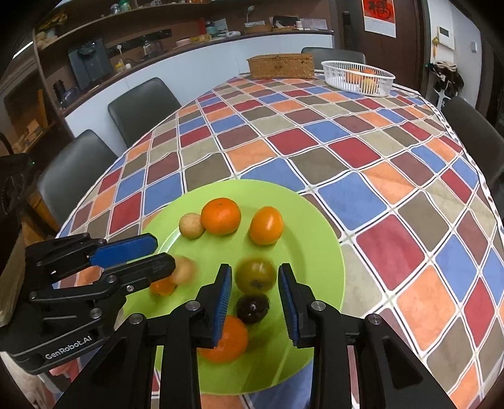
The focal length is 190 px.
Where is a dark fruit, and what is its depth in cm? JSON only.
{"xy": [252, 308], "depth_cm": 13.3}
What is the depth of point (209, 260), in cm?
19.0
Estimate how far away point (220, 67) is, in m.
1.25
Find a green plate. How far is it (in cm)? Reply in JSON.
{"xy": [308, 244], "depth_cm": 17.1}
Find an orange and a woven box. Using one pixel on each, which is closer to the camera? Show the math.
Orange: at (221, 215), depth: about 18.4 cm
Woven box: at (273, 65), depth: about 58.0 cm
Compare the depths: 18.4 < 58.0
Closer to the camera: orange
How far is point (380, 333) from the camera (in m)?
0.05
